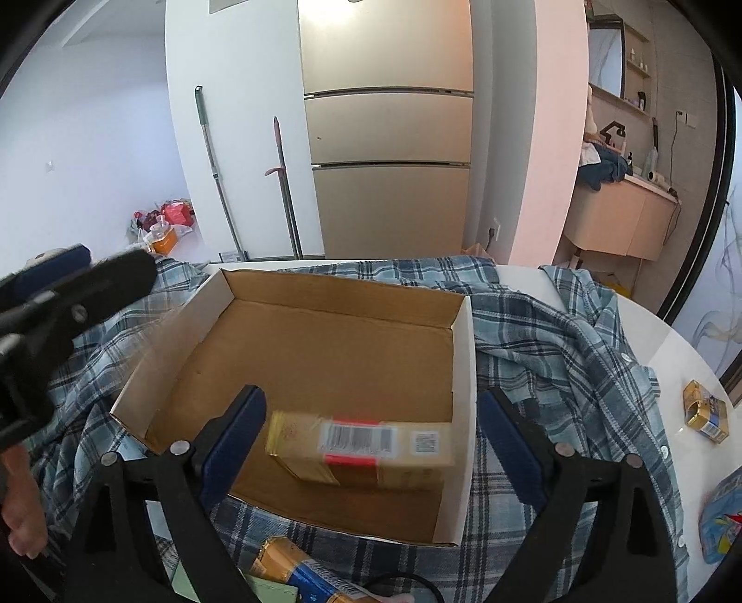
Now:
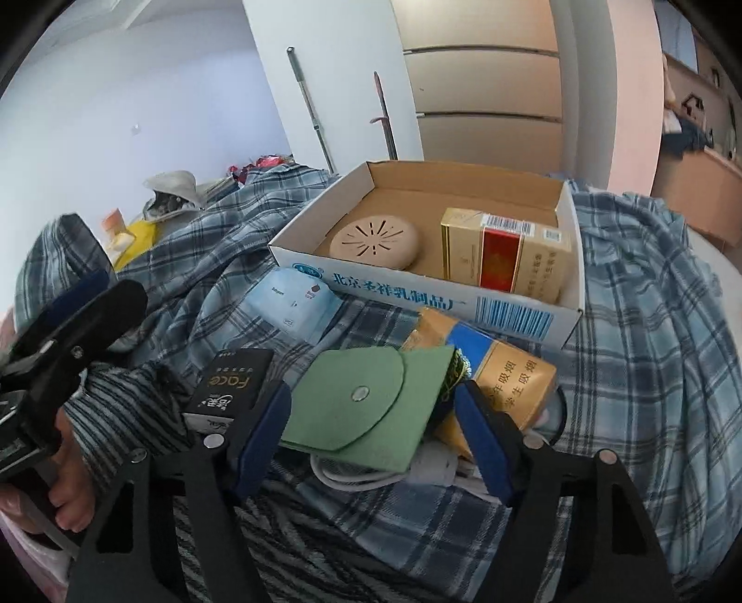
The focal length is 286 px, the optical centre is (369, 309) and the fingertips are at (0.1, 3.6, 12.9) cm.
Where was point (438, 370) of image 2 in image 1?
out of view
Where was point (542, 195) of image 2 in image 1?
[435, 312]
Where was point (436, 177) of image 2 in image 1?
[303, 293]
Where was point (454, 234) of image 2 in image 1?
[290, 462]
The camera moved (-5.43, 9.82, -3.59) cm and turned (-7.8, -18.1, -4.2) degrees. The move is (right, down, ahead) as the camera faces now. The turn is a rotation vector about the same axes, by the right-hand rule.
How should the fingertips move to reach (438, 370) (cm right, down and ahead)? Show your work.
In image 1: out of view, so can't triangulate
Depth by eye ≈ 12.1 cm
Right of the camera = (x - centre x) × depth / focal length = (438 - 369) × 12.1 / 286 = 2.9 cm
Down from the camera = (y - centre y) × depth / focal length = (370 - 309) × 12.1 / 286 = 2.6 cm
From the fingertips = (right, down, depth) - fingertips = (2.9, 2.6, 12.1) - (0.1, 3.6, 12.9) = (2.8, -1.0, -0.8) cm
Would closing now pinch that exact spot? maybe
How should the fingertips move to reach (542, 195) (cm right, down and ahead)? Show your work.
In image 1: (435, 312)
Lens distortion: too large to triangulate
Depth by eye ≈ 24.4 cm
Right of the camera ≈ 18.2 cm
Down from the camera ≈ -12.0 cm
From the fingertips = (right, down, depth) - fingertips = (18.2, -12.0, 24.4) - (0.1, 3.6, 12.9) = (18.1, -15.6, 11.5) cm
Would closing now pinch that exact spot? no
